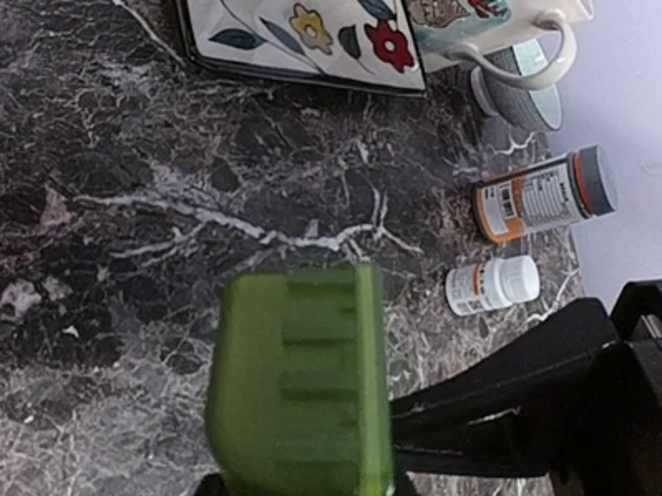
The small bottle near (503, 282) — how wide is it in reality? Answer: 3.1 centimetres
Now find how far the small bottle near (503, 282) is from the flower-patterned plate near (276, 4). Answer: 22.0 centimetres
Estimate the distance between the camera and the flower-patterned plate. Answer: 30.5 centimetres
